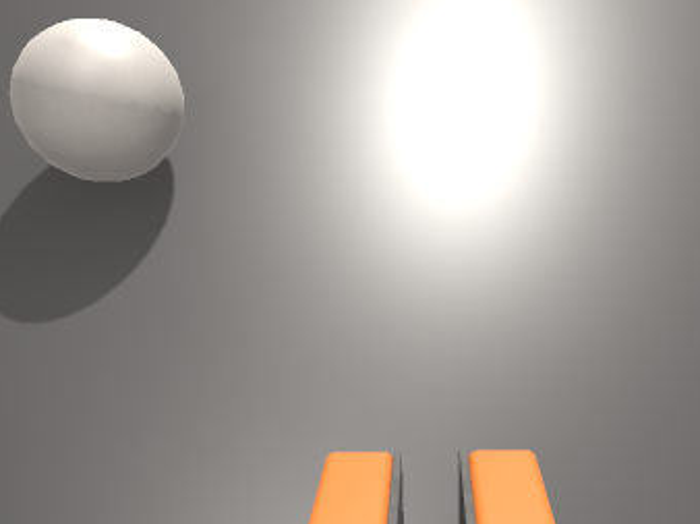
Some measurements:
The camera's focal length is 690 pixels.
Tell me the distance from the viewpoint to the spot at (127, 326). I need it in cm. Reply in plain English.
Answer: The spot at (127, 326) is at a depth of 23.3 cm.
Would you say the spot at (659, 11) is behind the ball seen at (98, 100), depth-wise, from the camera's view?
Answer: Yes.
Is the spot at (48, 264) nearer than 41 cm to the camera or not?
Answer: Yes.
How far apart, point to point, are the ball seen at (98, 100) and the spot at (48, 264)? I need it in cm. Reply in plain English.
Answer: The Euclidean distance from the ball seen at (98, 100) to the spot at (48, 264) measures 6.0 cm.
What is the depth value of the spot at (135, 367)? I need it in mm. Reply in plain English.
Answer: The spot at (135, 367) appears at a camera distance of 224 mm.
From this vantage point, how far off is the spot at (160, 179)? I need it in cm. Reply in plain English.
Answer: The depth of the spot at (160, 179) is 26.8 cm.
